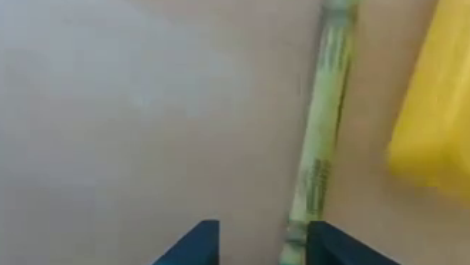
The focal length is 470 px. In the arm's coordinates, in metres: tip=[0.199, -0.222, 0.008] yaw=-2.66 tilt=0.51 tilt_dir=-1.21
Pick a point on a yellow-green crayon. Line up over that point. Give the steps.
Yellow-green crayon: pixel (318, 157)
Spot straight below the gripper: (266, 246)
Offset right in the picture: about 0.015 m
Offset up in the picture: about 0.024 m
Picture right, in the arm's axes = (cos(yaw), sin(yaw)) = (cos(-2.66), sin(-2.66)) = (-0.886, -0.463)
Picture up, in the arm's axes = (-sin(yaw), cos(yaw)) = (0.463, -0.886)
Move = offset right * picture right + offset up * picture up = 0.015 * (-0.886, -0.463) + 0.024 * (0.463, -0.886) = (-0.002, -0.028) m
New position = tip + move = (0.199, -0.222) + (-0.002, -0.028) = (0.197, -0.250) m
Length of the move = sqrt((-0.002)^2 + (-0.028)^2) = 0.028 m
Lined up before moving (within 0.02 m)? 0.028 >= 0.02, so no
